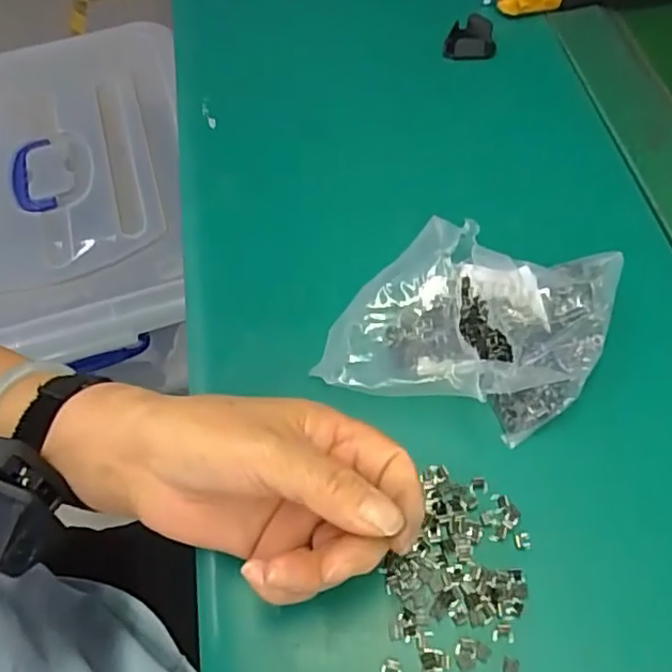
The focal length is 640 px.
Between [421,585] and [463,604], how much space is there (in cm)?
2.1

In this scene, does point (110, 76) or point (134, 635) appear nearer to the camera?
point (134, 635)

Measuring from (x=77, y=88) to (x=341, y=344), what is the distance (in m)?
0.97

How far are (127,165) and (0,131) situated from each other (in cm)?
32.6

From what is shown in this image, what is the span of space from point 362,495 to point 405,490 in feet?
0.07

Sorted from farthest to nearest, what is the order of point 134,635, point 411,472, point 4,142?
1. point 4,142
2. point 134,635
3. point 411,472

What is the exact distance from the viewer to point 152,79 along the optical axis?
109.1 centimetres

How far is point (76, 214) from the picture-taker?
0.92 m

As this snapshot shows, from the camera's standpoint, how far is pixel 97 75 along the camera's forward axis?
1104 mm

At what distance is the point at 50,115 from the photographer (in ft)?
3.50

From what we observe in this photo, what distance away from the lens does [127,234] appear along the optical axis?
34.91 inches

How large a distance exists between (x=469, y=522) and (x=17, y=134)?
1059 mm

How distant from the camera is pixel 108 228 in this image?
0.90m

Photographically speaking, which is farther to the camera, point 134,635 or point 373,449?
point 134,635

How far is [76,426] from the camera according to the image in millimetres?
276

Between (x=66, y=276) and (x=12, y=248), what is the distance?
0.356 feet

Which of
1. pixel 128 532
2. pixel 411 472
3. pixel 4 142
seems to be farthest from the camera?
pixel 4 142

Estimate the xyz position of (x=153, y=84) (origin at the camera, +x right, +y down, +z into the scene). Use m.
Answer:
(-0.314, -0.433, 1.093)

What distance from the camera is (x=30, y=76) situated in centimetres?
109.5

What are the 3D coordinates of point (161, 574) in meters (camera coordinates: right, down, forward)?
(-0.138, 0.187, 0.500)

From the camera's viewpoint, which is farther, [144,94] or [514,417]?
[144,94]

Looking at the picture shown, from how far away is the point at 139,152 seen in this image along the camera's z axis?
0.95m

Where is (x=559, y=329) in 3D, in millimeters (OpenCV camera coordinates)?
(119, -4, 338)
